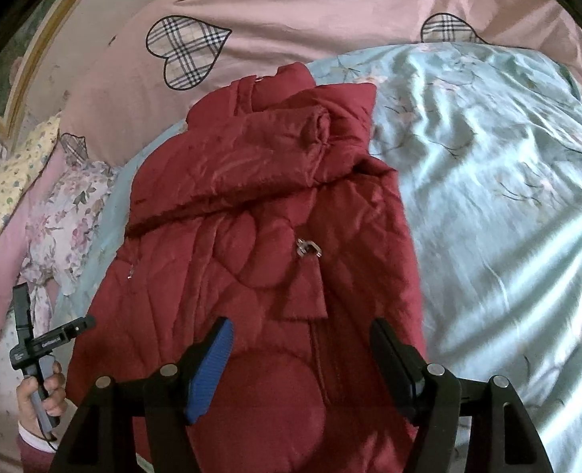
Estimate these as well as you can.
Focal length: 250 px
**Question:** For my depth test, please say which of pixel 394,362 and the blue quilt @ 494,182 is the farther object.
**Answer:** the blue quilt @ 494,182

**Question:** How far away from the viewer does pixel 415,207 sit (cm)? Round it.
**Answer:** 21 cm

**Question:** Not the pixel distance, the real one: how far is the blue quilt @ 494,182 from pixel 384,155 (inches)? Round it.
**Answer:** 6 in

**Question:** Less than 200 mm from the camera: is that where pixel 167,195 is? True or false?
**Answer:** false

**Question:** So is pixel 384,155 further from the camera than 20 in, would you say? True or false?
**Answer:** false

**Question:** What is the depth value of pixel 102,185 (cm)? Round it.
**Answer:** 64 cm

